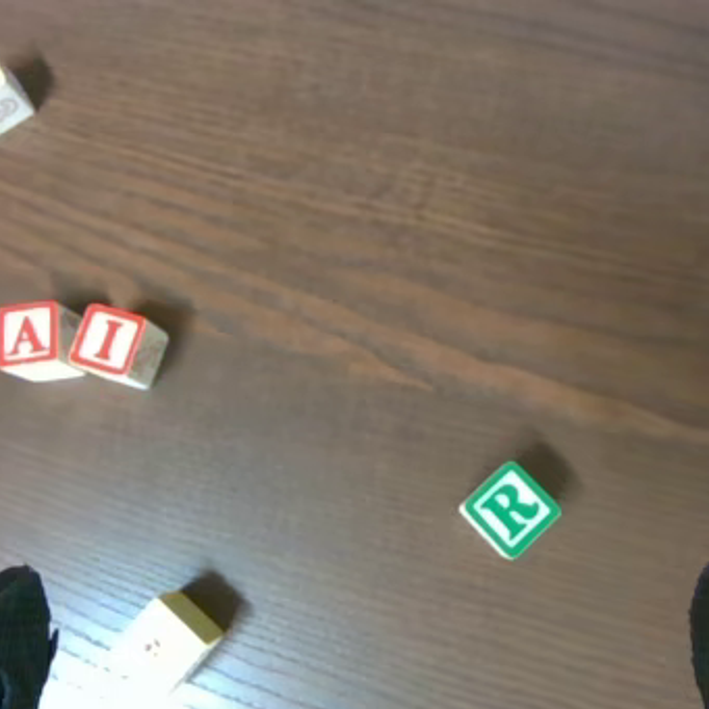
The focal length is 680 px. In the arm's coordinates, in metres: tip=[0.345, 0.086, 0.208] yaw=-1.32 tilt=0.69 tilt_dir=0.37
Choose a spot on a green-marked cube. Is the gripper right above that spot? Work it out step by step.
Green-marked cube: at (512, 510)
Going straight down, the gripper lands at: (407, 571)
Offset right in the picture: about 0.044 m
Offset up in the picture: about 0.025 m
Picture right, in the arm's axes = (cos(yaw), sin(yaw)) = (cos(-1.32), sin(-1.32)) = (0.248, -0.969)
Picture up, in the arm's axes = (-sin(yaw), cos(yaw)) = (0.969, 0.248)
Move = offset right * picture right + offset up * picture up = 0.044 * (0.248, -0.969) + 0.025 * (0.969, 0.248) = (0.035, -0.036) m
Goal = tip + move = (0.345, 0.086) + (0.035, -0.036) = (0.380, 0.050) m
Distance to move = sqrt(0.035^2 + (-0.036)^2) = 0.050 m
Lined up (within 0.02 m)? 0.050 >= 0.02, so no
